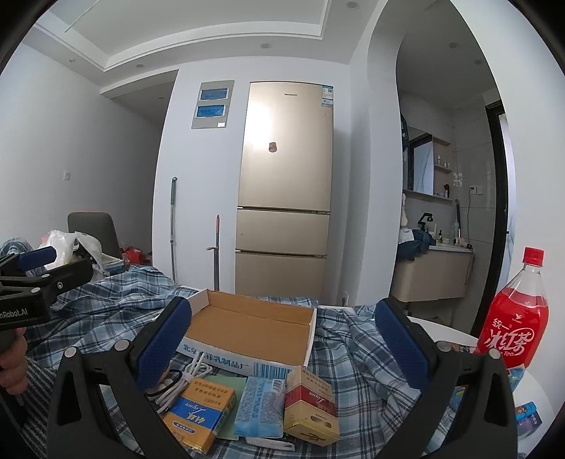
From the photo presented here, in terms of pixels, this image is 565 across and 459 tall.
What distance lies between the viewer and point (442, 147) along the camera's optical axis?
156.7cm

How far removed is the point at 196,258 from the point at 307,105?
145.6cm

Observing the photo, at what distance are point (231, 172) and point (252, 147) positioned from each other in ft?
1.848

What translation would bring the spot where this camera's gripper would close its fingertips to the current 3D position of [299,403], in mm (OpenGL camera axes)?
(16, -120, -29)

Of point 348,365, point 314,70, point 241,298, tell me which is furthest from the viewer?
point 314,70

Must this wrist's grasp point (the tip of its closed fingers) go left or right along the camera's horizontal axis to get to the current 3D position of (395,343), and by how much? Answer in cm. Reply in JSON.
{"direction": "right", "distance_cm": 5.0}

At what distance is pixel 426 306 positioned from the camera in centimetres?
173.4

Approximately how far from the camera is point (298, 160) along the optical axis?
1159 millimetres

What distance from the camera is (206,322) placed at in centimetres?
37.1

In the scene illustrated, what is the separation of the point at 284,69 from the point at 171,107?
112.2 cm

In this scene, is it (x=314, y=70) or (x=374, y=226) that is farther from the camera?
(x=314, y=70)

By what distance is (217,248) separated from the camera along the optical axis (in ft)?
4.655

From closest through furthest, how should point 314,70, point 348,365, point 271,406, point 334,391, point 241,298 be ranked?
point 271,406 → point 334,391 → point 348,365 → point 241,298 → point 314,70

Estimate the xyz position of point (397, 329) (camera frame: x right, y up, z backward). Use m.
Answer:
(0.051, -0.041, -0.080)

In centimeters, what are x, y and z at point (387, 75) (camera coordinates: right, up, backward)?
(77.9, 117.5, -112.7)

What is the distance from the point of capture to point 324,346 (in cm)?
33.2

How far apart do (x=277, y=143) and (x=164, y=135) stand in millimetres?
1240

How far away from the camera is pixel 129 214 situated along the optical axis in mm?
2686

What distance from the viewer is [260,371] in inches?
9.35

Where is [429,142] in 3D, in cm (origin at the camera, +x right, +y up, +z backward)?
(139.9, 88.0, -156.6)

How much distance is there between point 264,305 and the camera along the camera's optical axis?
0.418 meters

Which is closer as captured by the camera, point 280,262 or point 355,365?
point 355,365

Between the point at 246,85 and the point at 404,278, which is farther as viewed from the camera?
the point at 246,85

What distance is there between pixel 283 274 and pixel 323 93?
1.123 m

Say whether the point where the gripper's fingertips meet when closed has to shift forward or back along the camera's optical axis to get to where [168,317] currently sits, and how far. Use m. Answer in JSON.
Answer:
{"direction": "back", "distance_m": 0.048}

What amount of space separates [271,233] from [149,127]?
127.53 inches

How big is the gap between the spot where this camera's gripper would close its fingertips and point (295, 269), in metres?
1.108
